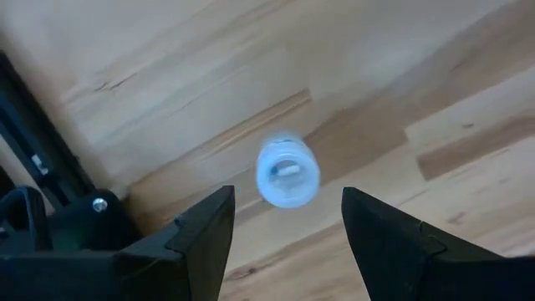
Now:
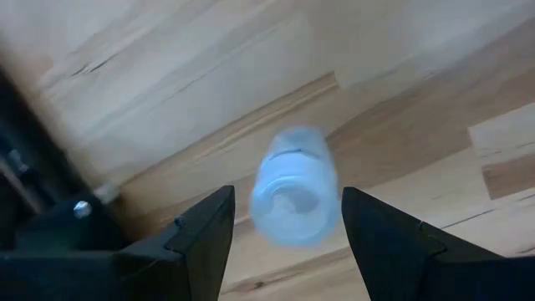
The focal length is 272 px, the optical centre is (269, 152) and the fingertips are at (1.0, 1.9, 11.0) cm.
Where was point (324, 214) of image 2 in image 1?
[309, 191]
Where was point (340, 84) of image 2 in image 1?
[313, 98]
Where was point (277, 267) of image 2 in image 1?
[266, 252]
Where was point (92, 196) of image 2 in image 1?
[108, 193]
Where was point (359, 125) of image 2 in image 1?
[326, 129]
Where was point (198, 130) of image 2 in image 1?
[199, 137]
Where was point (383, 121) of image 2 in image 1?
[344, 125]
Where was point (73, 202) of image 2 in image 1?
[88, 200]
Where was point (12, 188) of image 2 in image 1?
[33, 189]
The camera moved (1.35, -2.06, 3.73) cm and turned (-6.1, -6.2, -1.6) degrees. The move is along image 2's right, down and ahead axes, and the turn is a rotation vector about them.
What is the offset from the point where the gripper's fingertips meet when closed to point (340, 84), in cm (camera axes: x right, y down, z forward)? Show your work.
In image 1: (313, 98)
Lens distortion: small
Corrected for the turn = (313, 98) rotated by (6.1, 6.2, 1.6) degrees = (348, 67)
Shift in y = 67 - 84 = -17 px
Pixels from centre = 67 - 152 = -85 px
Depth = (focal length · move down - pixels from centre · move ahead) / shift = (272 · (-2.06) - (-85) · 3.73) / (-17) = (-560.32 - (-317.05)) / (-17) = -243.27 / (-17) = 14.3 cm
Right of the camera = (x - centre x) · depth / focal length = (340 - 269) · 14.3 / 272 = 3.7 cm
Down from the camera = (y - centre y) · depth / focal length = (84 - 152) · 14.3 / 272 = -3.6 cm
From the fingertips = (right, down, depth) - fingertips = (3.7, -3.6, 14.3) - (1.0, 1.9, 11.0) = (2.7, -5.5, 3.3) cm
Between the fingers? no
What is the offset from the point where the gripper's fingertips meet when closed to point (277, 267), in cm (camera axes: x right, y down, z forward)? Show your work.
In image 1: (266, 252)
Lens distortion: small
Corrected for the turn = (266, 252) rotated by (6.1, 6.2, 1.6) degrees = (293, 221)
Shift in y = 221 - 267 = -46 px
Pixels from centre = 221 - 152 = 69 px
Depth = (focal length · move down - pixels from centre · move ahead) / shift = (272 · (-2.06) - 69 · 3.73) / (-46) = (-560.32 - 257.37) / (-46) = -817.69 / (-46) = 17.8 cm
Right of the camera = (x - centre x) · depth / focal length = (277 - 269) · 17.8 / 272 = 0.5 cm
Down from the camera = (y - centre y) · depth / focal length = (267 - 152) · 17.8 / 272 = 7.5 cm
From the fingertips = (right, down, depth) - fingertips = (0.5, 7.5, 17.8) - (1.0, 1.9, 11.0) = (-0.5, 5.6, 6.8) cm
Between the fingers? no
